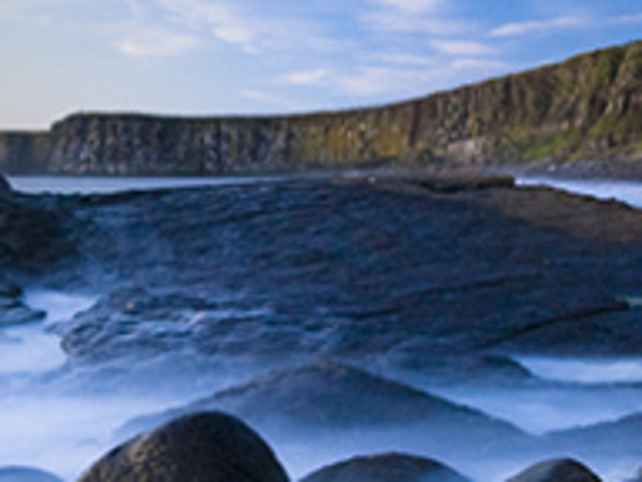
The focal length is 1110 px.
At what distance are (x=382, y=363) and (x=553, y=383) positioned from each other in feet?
3.09

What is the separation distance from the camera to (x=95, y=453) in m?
5.11

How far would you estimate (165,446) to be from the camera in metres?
3.20

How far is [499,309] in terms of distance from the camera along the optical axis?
790 centimetres

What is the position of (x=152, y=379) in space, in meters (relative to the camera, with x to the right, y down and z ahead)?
(-0.98, 0.79, 6.27)

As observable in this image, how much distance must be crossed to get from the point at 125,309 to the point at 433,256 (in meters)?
3.22

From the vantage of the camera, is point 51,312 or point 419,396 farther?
point 51,312

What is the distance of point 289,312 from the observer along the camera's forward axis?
7.98 metres

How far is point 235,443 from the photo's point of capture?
3279 millimetres

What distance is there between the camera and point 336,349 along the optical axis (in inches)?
270

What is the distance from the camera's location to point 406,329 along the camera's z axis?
744cm

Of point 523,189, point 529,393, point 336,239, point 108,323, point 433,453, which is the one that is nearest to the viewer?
point 433,453

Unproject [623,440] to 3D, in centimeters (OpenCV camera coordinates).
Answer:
(131, 88, 508)

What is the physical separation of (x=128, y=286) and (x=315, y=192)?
4966 millimetres

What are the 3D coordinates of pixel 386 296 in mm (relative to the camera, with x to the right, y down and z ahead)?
(460, 416, 8540)

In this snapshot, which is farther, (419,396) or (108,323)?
(108,323)

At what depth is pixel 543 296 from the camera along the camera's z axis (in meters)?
8.28

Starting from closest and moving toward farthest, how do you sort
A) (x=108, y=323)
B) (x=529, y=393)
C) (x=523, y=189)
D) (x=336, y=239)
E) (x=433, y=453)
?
(x=433, y=453) → (x=529, y=393) → (x=108, y=323) → (x=336, y=239) → (x=523, y=189)

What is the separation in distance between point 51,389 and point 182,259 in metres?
4.64

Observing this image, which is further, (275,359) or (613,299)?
(613,299)

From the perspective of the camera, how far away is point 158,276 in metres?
10.1

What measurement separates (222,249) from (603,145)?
73.1 m

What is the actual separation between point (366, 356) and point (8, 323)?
3.05 meters
